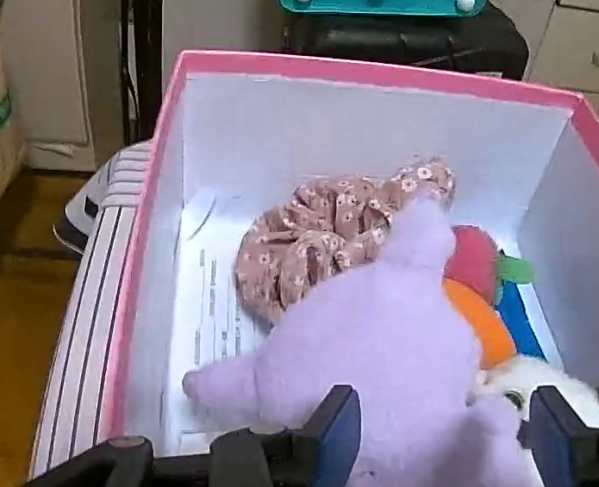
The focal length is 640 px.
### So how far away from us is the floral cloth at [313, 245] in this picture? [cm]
27.8

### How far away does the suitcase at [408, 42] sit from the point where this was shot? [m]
0.859

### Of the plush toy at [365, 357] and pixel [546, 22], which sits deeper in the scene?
pixel [546, 22]

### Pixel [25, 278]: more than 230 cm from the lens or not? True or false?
False

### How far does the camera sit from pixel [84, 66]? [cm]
118.5

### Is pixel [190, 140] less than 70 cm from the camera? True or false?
True

